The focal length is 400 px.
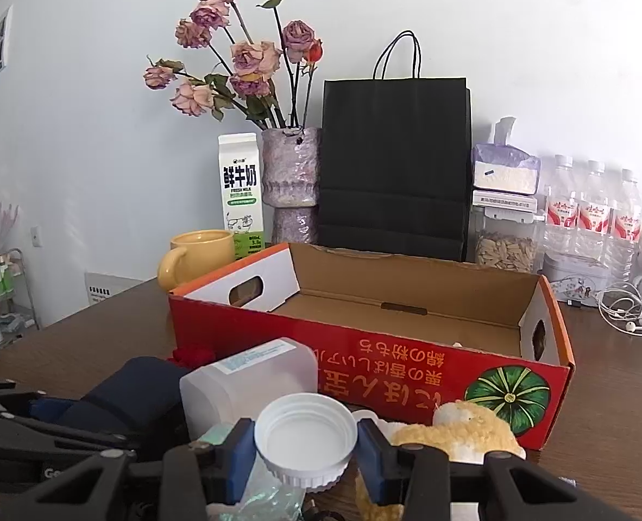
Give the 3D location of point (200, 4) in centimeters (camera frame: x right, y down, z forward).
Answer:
(-18.7, -43.1, 54.6)

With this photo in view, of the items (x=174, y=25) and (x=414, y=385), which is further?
(x=174, y=25)

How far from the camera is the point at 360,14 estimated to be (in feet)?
2.26

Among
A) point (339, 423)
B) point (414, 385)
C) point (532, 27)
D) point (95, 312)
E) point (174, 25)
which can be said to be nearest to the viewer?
point (339, 423)

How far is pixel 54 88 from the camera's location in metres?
1.14

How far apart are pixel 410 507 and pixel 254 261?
41.0 centimetres

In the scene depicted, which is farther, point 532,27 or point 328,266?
point 532,27

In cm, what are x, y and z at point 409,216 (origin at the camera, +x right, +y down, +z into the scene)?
(14.2, -7.4, 64.1)

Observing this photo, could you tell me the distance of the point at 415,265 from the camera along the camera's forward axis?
18.41 inches

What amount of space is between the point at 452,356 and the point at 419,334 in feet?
0.59

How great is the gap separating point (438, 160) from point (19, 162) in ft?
5.41

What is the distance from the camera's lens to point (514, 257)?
57.3 cm

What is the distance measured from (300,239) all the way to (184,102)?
0.33 metres

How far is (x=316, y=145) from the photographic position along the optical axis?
2.294 ft

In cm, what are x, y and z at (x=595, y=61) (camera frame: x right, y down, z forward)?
(47.7, -38.0, 52.9)

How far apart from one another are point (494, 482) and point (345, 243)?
637 millimetres

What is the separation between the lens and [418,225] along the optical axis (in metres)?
0.64

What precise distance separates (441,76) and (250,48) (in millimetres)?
336

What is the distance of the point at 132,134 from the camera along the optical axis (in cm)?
101.4

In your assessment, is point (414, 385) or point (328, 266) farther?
point (328, 266)

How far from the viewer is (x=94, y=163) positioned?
3.646ft

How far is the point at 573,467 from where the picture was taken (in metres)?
0.21

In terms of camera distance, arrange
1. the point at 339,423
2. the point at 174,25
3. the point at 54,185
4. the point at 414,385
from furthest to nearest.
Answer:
the point at 54,185, the point at 174,25, the point at 414,385, the point at 339,423
